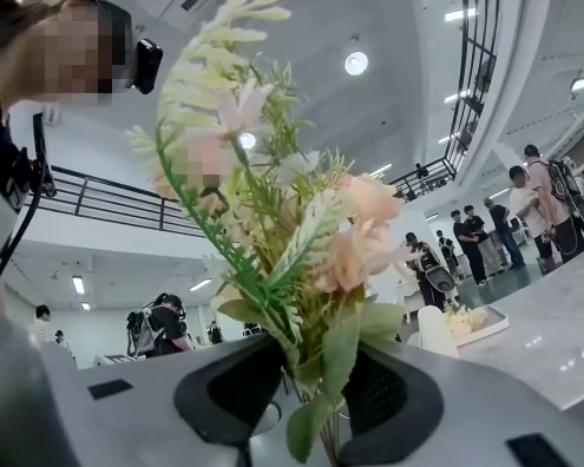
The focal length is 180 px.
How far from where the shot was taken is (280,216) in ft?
0.357

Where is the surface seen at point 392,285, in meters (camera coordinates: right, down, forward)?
(1.908, 1.002, 2.999)

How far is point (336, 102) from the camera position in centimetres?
407.6

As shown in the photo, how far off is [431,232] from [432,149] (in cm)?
434.6

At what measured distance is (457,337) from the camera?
1.147ft

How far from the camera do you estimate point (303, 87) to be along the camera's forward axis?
12.203 feet

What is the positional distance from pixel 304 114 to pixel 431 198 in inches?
157.87

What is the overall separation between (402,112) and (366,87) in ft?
4.496

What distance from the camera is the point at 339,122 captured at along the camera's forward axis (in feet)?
15.262

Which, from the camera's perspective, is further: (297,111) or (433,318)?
(297,111)

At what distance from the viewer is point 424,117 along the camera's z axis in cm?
392.8

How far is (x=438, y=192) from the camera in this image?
3.628 m

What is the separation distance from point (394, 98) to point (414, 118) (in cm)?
100.5

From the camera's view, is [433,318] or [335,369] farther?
[433,318]

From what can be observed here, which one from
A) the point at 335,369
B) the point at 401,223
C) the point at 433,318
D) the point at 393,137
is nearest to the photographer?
the point at 335,369

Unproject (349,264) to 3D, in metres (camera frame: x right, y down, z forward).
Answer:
(0.033, 0.018, 0.098)

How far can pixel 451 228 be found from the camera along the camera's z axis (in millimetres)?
3811

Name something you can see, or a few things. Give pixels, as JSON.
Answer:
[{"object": "flowers", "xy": [289, 231]}]
